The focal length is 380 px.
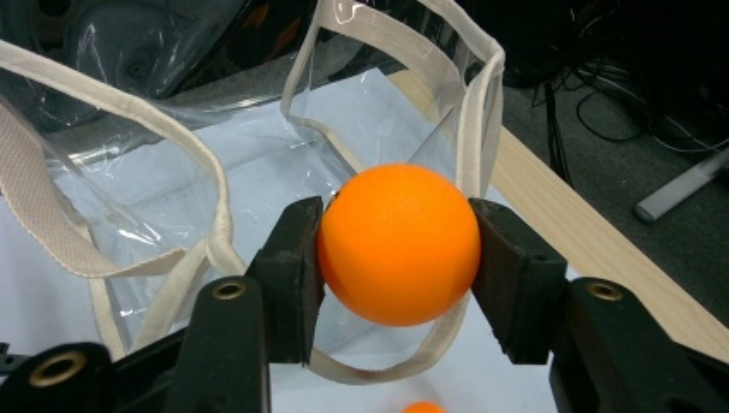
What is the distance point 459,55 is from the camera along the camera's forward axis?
21.4cm

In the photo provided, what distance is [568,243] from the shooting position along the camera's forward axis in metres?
0.379

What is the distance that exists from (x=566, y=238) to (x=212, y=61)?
36.5 cm

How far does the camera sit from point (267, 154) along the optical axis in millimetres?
382

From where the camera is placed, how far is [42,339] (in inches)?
10.55

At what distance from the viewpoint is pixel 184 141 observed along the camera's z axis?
152 mm

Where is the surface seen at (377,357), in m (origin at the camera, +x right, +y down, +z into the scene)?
(0.010, 0.115, 0.284)

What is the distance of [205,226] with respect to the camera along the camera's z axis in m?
0.331

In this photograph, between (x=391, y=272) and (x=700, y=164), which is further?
(x=700, y=164)

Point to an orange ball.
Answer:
[398,241]

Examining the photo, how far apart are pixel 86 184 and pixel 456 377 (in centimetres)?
36.0

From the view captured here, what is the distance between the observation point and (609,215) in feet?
3.892

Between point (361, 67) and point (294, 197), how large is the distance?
210 mm

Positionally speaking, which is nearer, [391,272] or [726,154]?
[391,272]

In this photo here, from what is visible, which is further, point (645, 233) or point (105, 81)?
point (645, 233)

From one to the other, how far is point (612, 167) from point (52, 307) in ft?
4.984

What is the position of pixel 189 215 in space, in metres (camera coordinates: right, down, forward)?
(-0.156, 0.009, 0.335)

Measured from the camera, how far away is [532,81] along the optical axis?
4.813ft
